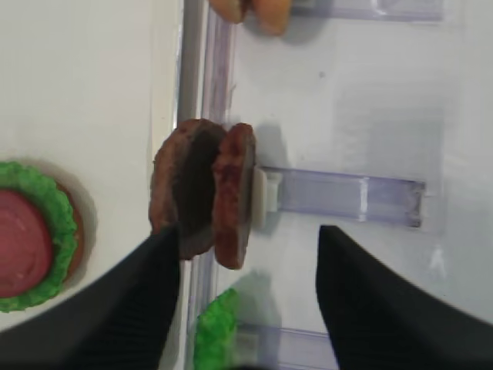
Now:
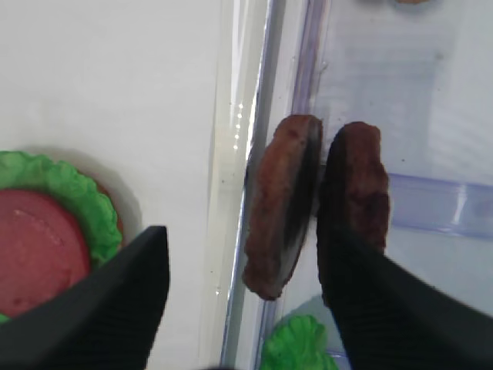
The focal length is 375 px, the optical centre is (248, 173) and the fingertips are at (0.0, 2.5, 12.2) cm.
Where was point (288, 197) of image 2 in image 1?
[174, 174]
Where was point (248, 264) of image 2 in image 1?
[152, 227]
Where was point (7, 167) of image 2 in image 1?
out of view
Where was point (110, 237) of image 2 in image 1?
[67, 225]
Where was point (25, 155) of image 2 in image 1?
[2, 162]
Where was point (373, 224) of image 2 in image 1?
[227, 187]
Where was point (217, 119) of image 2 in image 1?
[153, 130]
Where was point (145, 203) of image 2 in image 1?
[99, 201]
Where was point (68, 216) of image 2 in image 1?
[34, 209]
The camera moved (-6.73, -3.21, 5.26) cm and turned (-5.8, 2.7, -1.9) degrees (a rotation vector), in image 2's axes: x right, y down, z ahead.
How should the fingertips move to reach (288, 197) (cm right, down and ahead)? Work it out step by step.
Match in image 1: (174, 174)
Lens distortion: small
Without the rotation = (174, 174) rotated by (5.8, -2.7, 1.9) degrees = (156, 133)
Parallax in x = 156 − 288 = -132 px
Pixels from centre = 156 − 248 = -92 px
Depth = (focal length × move right − pixels from centre × move ahead) ÷ parallax = (375 × (-6.73) − (-92) × 5.26) ÷ (-132) = (-2523.75 − (-483.92)) ÷ (-132) = -2039.83 ÷ (-132) = 15.5 cm
Right of the camera = (x − centre x) × depth ÷ focal length = (288 − 248) × 15.5 ÷ 375 = 1.7 cm
Down from the camera = (y − centre y) × depth ÷ focal length = (197 − 173) × 15.5 ÷ 375 = 1.0 cm
From the fingertips = (right, down, depth) − fingertips = (1.7, 1.0, 15.5) − (0.0, 2.5, 12.2) = (1.7, -1.5, 3.3) cm
Is that point where the fingertips would close? no
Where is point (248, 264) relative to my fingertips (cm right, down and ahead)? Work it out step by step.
Match in image 1: (152, 227)
Lens distortion: small
Without the rotation = (152, 227) rotated by (5.8, -2.7, 1.9) degrees = (133, 186)
Parallax in x = 133 − 248 = -115 px
Pixels from centre = 133 − 248 = -115 px
Depth = (focal length × move right − pixels from centre × move ahead) ÷ parallax = (375 × (-6.73) − (-115) × 5.26) ÷ (-115) = (-2523.75 − (-604.9)) ÷ (-115) = -1918.85 ÷ (-115) = 16.7 cm
Right of the camera = (x − centre x) × depth ÷ focal length = (248 − 248) × 16.7 ÷ 375 = 0.0 cm
Down from the camera = (y − centre y) × depth ÷ focal length = (264 − 173) × 16.7 ÷ 375 = 4.1 cm
From the fingertips = (right, down, depth) − fingertips = (0.0, 4.1, 16.7) − (0.0, 2.5, 12.2) = (0.0, 1.6, 4.5) cm
Is that point where the fingertips would close? no
